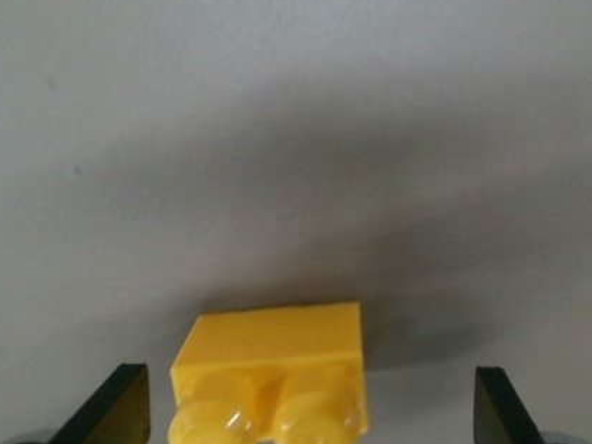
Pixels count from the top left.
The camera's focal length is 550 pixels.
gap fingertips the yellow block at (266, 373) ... 2.1 centimetres
